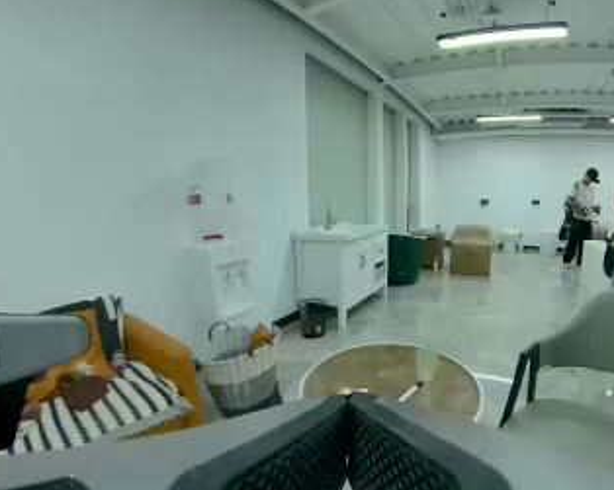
the point at (337, 252) depth beyond the point at (180, 108) (feet)	2.2
the point at (268, 81) depth (feet)	7.1
nearer the camera, the point at (528, 342) or the point at (354, 186)	point at (528, 342)
